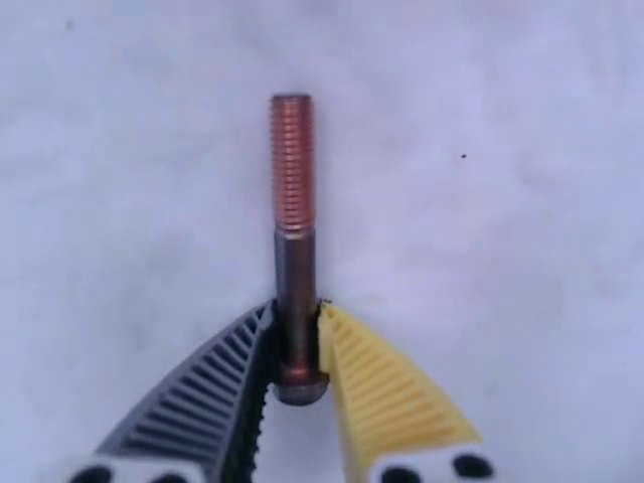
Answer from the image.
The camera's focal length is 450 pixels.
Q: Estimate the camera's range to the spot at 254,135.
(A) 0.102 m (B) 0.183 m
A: (A) 0.102 m
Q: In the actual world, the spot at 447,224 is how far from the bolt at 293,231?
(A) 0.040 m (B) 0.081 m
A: (A) 0.040 m
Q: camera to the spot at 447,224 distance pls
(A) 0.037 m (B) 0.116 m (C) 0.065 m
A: (B) 0.116 m
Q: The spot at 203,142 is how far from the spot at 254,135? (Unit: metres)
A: 0.011 m
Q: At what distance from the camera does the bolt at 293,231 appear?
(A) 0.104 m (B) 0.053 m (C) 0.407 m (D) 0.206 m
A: (A) 0.104 m
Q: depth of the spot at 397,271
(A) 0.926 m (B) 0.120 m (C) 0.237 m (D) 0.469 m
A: (B) 0.120 m
